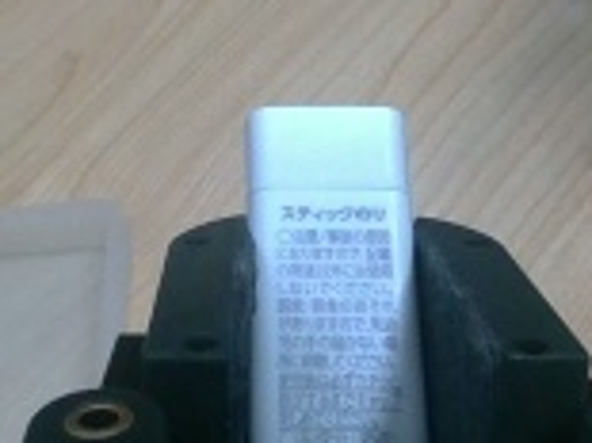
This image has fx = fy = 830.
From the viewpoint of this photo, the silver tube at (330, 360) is 9 centimetres away.
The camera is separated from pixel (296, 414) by 9 centimetres.
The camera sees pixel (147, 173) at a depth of 25 centimetres.
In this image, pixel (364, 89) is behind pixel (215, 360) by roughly 19 centimetres.
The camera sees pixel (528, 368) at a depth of 7 centimetres.
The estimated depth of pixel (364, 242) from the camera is 10 centimetres.
